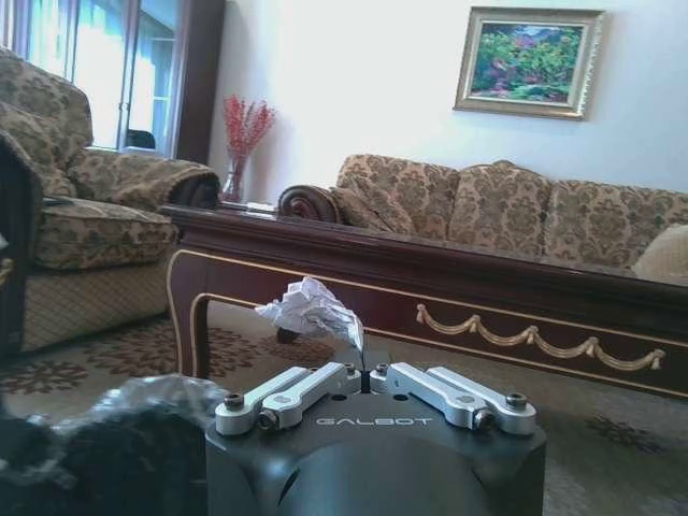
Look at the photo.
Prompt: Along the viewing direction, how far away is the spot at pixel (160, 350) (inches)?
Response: 55.6

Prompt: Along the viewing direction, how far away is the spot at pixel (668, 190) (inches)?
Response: 89.7

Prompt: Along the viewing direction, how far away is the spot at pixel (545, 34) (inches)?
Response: 102.7

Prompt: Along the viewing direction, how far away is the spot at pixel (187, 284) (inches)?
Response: 39.9

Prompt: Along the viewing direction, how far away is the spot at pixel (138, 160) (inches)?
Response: 69.9

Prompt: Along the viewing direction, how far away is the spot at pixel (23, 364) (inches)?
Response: 45.9

